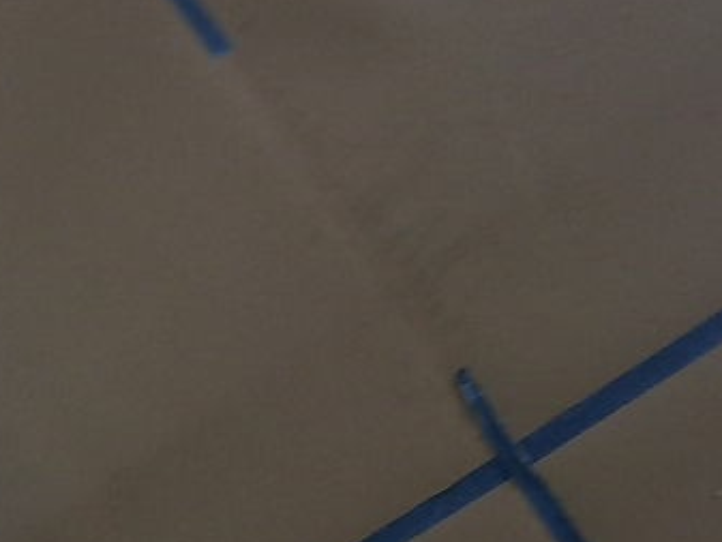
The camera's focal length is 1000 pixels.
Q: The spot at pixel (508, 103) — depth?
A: about 39.8 cm
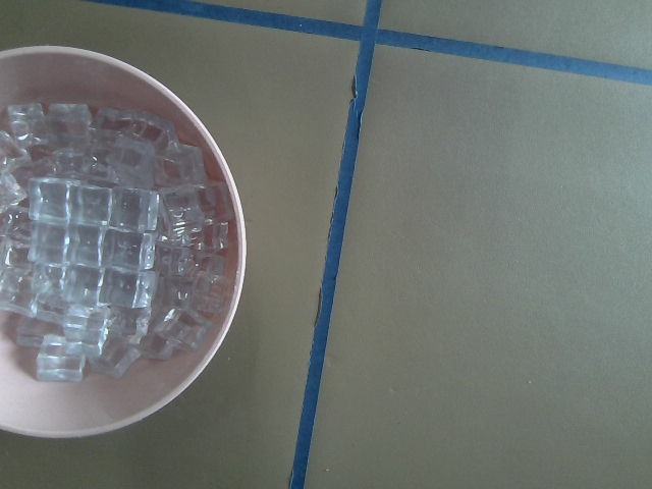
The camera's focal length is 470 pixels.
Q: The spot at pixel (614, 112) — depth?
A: about 32.4 cm
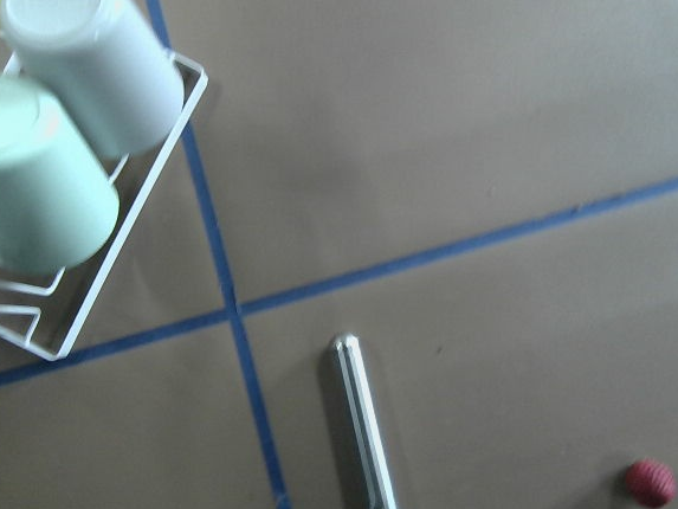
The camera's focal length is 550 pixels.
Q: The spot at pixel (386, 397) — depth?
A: about 39.5 cm
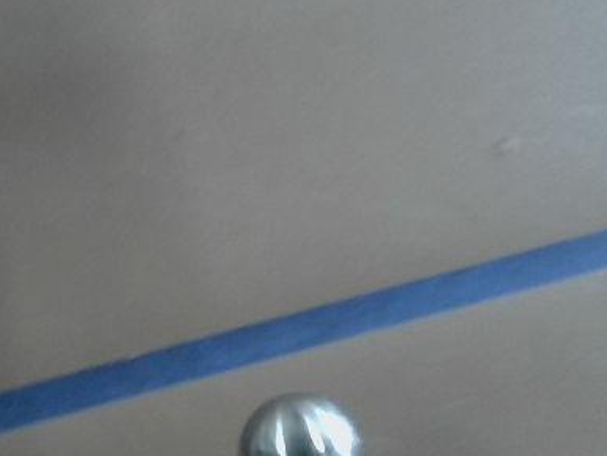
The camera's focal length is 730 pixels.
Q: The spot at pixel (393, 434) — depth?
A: about 18.8 cm
